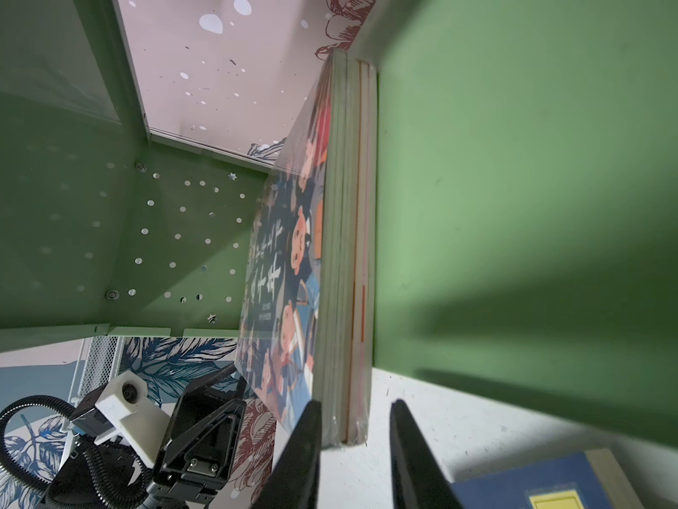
The spot at pixel 326,462 or the spot at pixel 353,188, farther from camera?
the spot at pixel 326,462
At what distance from the camera does the paperbacks located at 543,484 appear?
14.4 cm
Find out if the spot at pixel 15,247 is farther than 10 cm from the camera
yes
What depth would a depth sensor at the camera report for the spot at pixel 296,243?
15.2 cm
the depth at the spot at pixel 296,174?
16.9 cm
What distance is there between the paperbacks located at 543,484 and the spot at pixel 353,188?
17.3 cm
